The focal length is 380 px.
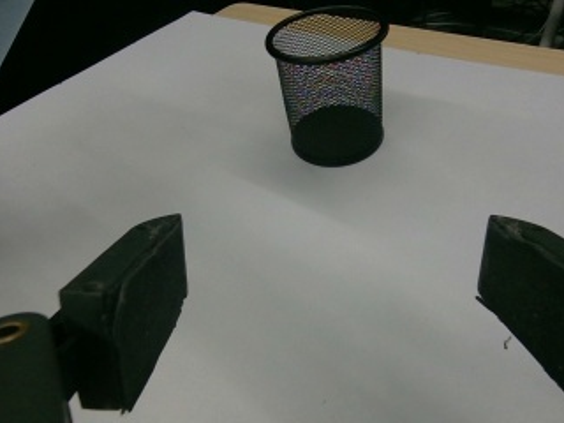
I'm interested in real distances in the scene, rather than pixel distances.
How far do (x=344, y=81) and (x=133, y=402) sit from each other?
0.791 feet

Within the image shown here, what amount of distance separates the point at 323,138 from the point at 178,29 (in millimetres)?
402

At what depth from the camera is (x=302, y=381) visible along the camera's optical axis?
211 millimetres

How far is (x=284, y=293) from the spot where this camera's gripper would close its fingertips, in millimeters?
146

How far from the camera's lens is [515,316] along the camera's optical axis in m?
0.082

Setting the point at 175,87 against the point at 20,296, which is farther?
the point at 175,87

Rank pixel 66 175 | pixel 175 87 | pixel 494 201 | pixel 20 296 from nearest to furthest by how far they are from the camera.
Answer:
pixel 494 201 < pixel 20 296 < pixel 66 175 < pixel 175 87

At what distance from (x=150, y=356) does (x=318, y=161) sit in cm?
26.3

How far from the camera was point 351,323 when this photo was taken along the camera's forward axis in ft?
0.748

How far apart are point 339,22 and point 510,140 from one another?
16.9 centimetres

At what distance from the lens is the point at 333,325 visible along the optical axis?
22.9cm

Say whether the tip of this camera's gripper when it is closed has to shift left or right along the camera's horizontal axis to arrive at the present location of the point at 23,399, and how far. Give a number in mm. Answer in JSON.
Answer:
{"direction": "left", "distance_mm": 45}

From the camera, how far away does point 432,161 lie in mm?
304

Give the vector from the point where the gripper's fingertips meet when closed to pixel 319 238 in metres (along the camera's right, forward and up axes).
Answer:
(0.014, 0.163, -0.011)

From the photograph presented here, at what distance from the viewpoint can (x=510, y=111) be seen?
1.069 ft

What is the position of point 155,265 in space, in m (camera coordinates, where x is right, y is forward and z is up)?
(-0.025, 0.077, -0.011)

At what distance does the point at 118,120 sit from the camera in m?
0.436

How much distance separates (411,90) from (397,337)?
257 millimetres

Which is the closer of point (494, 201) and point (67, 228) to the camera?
point (494, 201)

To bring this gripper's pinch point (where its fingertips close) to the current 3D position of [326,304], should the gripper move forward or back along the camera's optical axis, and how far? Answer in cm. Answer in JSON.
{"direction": "forward", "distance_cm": 12.7}

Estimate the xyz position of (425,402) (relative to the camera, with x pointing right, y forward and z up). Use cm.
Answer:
(7.4, 19.2, -9.8)

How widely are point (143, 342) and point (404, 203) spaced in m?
0.241

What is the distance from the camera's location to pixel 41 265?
1.011 feet

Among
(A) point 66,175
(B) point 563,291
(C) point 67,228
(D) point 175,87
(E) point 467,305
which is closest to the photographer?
(B) point 563,291

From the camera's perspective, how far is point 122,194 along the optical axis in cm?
34.8

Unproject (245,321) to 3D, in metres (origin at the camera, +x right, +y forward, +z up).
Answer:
(-0.022, 0.242, -0.069)

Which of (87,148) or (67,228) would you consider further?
(87,148)
